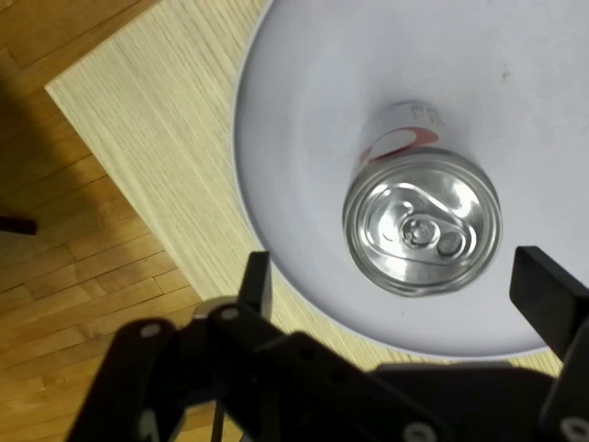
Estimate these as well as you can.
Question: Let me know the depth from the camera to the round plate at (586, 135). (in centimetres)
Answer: 23.2 centimetres

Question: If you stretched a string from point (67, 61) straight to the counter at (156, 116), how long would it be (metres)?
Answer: 0.900 metres

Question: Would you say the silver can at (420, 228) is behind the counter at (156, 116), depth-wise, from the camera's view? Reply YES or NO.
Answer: NO

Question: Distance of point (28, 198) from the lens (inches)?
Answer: 46.4 inches

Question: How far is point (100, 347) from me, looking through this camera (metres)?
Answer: 1.358 metres

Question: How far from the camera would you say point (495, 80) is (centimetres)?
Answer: 22.8 centimetres

